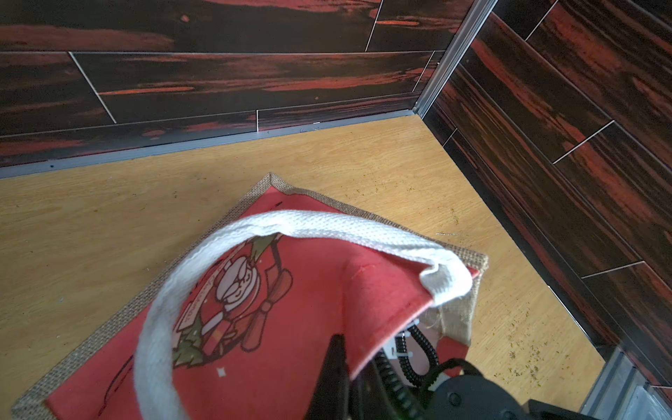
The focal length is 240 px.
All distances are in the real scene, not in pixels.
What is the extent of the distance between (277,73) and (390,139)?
0.31m

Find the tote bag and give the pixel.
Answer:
[327,290]

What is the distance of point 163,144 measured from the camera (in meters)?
0.43

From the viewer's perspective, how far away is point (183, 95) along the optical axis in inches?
15.00

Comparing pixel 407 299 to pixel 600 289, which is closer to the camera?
pixel 407 299

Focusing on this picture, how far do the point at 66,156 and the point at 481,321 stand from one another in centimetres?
76.0

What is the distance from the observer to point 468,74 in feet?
1.94

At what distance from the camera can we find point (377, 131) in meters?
0.62

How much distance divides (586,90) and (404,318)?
60.7 cm

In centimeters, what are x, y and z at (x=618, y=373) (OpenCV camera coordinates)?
(55.6, 30.6, 47.6)

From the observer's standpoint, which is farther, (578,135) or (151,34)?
(578,135)

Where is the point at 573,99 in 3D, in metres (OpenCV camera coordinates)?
(0.439, -0.204, 0.451)

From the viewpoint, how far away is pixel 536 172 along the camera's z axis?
0.53 metres

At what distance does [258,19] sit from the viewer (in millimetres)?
345

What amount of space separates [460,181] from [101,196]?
0.72m

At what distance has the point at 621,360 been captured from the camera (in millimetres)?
497

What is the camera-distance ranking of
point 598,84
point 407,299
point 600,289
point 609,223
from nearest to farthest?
point 407,299 < point 598,84 < point 609,223 < point 600,289

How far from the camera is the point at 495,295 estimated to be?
1.583 feet
